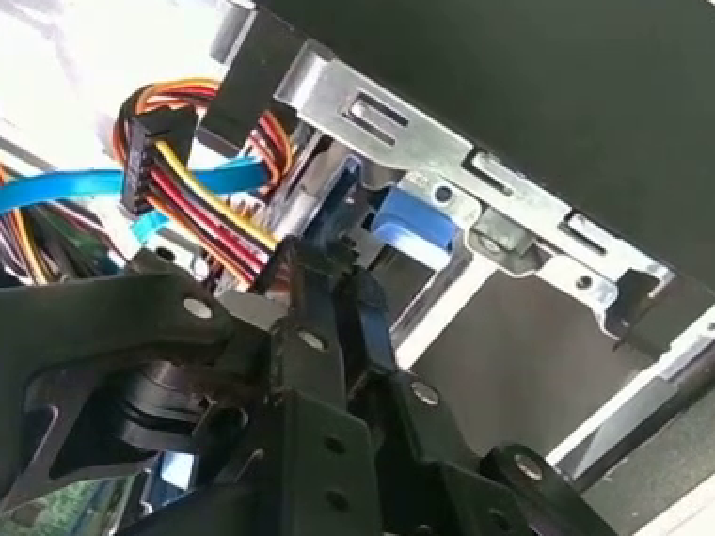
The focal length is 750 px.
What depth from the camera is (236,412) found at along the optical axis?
0.11 metres

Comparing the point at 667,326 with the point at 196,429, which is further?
the point at 667,326

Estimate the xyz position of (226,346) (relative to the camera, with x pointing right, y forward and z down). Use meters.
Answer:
(-0.020, 0.115, 0.012)

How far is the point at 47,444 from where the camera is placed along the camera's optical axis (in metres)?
0.09

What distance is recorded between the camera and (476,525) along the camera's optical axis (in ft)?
0.29

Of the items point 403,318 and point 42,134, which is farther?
point 42,134

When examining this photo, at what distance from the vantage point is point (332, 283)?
14.8cm

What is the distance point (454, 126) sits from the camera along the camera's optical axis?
0.427 feet

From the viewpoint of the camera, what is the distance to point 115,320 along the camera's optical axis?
0.318 ft

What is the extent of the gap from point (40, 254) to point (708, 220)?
21.5 cm

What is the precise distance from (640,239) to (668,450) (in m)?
0.05

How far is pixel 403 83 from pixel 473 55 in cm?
1.2

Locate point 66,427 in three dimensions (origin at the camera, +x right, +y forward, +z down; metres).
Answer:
(-0.037, 0.091, 0.020)

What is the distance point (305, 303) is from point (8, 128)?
23.7 cm

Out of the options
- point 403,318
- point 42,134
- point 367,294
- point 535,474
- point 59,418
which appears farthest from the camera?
point 42,134

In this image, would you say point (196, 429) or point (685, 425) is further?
point (685, 425)

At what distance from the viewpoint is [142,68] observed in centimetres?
29.8

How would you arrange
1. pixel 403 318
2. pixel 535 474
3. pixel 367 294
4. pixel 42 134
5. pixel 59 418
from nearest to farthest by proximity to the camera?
pixel 59 418 → pixel 535 474 → pixel 367 294 → pixel 403 318 → pixel 42 134

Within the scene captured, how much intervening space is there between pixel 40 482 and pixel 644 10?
11.1 cm

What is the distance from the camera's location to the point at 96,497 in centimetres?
38.0

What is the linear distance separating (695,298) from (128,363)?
0.359ft

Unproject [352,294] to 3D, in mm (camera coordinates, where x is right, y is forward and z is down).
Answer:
(-1, 150, 5)

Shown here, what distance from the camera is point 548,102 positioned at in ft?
0.42
